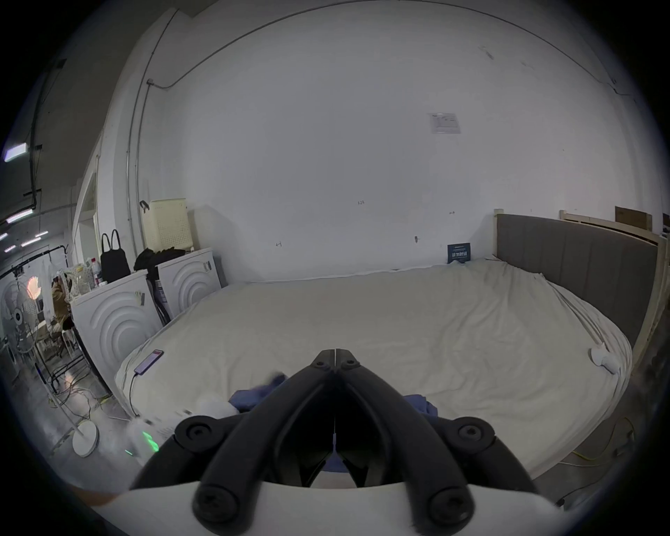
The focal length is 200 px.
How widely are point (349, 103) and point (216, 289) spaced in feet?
5.849

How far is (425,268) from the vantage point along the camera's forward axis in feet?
3.913

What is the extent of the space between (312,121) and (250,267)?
4.134ft

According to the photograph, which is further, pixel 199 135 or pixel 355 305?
pixel 199 135

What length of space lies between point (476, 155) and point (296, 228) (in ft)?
4.652

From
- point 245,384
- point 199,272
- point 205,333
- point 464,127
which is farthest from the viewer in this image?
point 199,272

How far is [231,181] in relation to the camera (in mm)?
1407

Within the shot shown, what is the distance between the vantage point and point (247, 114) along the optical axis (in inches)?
48.31

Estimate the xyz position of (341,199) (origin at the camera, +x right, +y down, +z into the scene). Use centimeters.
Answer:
(4.5, -46.5, 128.6)

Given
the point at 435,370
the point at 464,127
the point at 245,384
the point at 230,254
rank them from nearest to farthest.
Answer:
the point at 435,370 < the point at 245,384 < the point at 464,127 < the point at 230,254

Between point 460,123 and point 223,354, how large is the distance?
73.80 inches

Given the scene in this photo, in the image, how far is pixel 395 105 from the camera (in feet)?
3.360

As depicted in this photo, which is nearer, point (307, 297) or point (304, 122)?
point (307, 297)

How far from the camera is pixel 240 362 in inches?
21.42

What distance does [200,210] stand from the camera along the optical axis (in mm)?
1548

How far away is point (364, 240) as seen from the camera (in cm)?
133.0

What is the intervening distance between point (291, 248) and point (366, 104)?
1.199 metres

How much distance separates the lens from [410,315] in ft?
2.240

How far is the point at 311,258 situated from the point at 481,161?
1.437 meters

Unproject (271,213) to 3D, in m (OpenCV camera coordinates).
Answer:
(-0.483, -0.413, 1.413)

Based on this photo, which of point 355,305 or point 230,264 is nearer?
point 355,305

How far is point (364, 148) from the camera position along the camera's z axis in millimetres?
1159

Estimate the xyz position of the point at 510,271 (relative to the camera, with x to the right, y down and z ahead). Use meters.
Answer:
(0.935, 0.018, 0.786)
